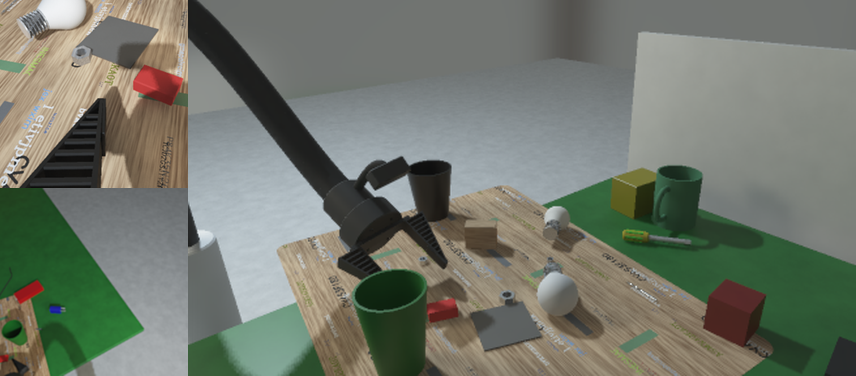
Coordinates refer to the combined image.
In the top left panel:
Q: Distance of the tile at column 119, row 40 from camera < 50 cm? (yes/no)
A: yes
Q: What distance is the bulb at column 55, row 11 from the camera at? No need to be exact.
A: 22 cm
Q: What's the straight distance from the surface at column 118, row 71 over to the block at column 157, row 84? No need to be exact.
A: 5 cm
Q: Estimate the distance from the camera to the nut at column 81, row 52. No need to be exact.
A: 22 cm
